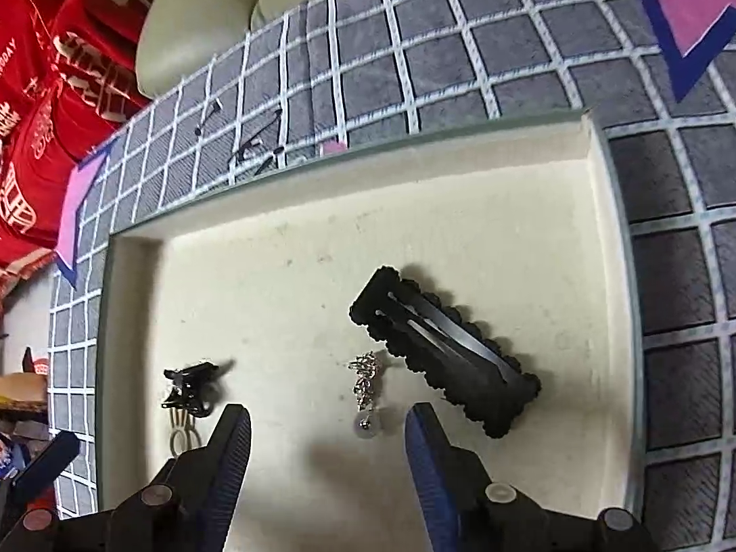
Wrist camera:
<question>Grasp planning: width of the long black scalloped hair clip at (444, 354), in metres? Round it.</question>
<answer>0.03 m or so.</answer>
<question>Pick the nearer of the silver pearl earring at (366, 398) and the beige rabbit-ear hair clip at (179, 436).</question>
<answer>Pretty sure it's the silver pearl earring.</answer>
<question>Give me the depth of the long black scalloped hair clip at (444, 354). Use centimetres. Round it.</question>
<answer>Around 15 cm.</answer>
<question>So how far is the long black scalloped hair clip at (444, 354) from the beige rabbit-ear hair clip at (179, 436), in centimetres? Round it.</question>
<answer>Around 17 cm.</answer>
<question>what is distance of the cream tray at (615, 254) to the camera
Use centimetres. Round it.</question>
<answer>I'd say 11 cm.</answer>
